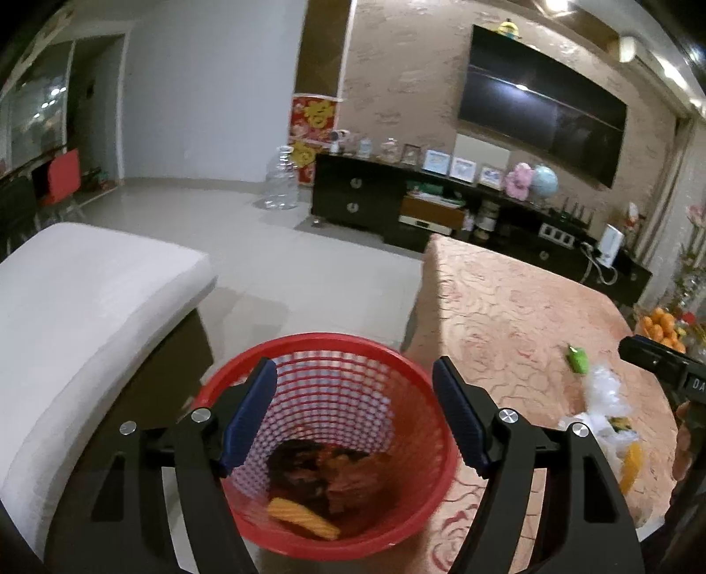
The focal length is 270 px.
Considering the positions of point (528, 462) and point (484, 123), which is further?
point (484, 123)

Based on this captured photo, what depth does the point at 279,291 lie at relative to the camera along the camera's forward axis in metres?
1.059

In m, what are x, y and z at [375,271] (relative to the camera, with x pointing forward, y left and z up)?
(1.269, -0.102, 0.106)

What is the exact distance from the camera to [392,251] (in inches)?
57.49

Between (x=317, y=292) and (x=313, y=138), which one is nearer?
(x=317, y=292)

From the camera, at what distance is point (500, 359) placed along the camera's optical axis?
1.151ft

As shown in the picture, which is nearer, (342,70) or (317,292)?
(317,292)

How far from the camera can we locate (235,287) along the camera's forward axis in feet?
3.399

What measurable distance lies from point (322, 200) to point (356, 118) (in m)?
0.667

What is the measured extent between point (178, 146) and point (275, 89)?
113.3 centimetres

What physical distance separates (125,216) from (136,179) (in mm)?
1152

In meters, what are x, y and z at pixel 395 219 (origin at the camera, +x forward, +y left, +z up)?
(1.441, -0.228, 0.407)

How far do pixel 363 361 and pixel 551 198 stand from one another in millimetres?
1887

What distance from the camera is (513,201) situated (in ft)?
3.914

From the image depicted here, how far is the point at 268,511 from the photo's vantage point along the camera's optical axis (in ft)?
0.641

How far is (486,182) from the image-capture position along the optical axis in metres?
1.239

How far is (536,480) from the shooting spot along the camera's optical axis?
19.9 centimetres
